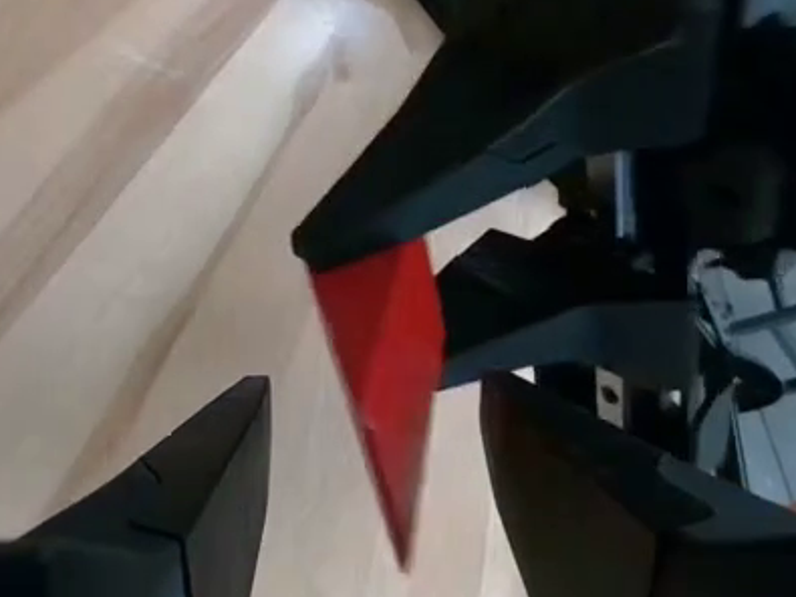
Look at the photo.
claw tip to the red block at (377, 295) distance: 1.7 centimetres
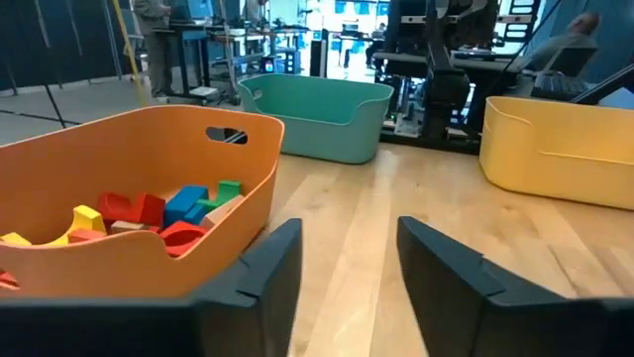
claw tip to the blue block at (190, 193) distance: 32.0 centimetres
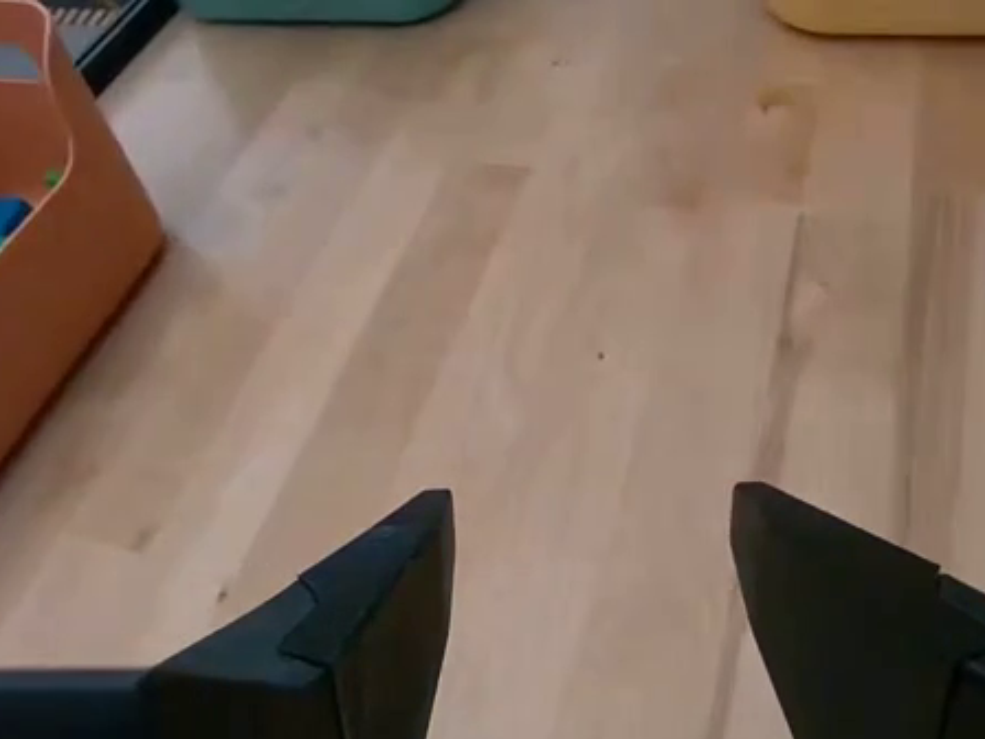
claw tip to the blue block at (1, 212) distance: 43.6 centimetres
